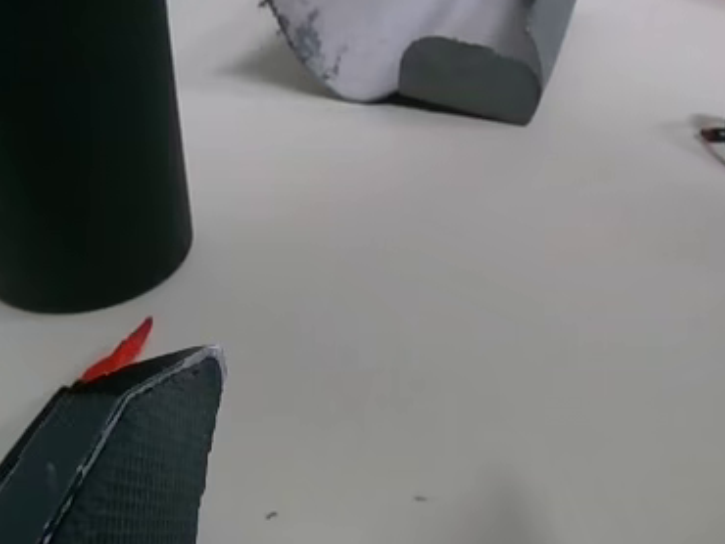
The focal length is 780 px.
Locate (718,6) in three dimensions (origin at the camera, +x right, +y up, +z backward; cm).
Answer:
(20.1, 15.1, -43.2)

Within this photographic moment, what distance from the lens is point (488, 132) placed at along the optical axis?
0.986 feet

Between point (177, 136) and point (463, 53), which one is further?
point (463, 53)

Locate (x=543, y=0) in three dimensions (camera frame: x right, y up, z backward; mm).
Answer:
(79, 118, -337)

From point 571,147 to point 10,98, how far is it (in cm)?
19.3

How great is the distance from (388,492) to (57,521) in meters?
0.11

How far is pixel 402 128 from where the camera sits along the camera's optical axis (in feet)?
0.99

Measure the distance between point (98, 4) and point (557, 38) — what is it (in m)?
0.21

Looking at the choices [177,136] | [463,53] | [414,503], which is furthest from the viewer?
[463,53]

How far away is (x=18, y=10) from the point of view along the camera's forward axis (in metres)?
0.17

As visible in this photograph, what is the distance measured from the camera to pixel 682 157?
285mm

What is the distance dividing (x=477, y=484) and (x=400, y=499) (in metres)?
0.02

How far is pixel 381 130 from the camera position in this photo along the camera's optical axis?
11.88 inches

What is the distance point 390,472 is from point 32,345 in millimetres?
102

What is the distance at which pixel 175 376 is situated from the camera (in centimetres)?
8.8

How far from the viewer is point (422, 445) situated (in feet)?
0.57

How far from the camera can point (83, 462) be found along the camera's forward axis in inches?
2.63

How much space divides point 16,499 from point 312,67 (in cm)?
28.1

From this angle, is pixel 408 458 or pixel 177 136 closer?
pixel 408 458

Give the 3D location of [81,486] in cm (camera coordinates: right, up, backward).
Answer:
(-2.3, -1.8, -6.5)

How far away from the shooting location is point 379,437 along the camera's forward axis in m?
0.18

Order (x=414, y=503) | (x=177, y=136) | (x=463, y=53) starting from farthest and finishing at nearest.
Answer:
(x=463, y=53) > (x=177, y=136) > (x=414, y=503)
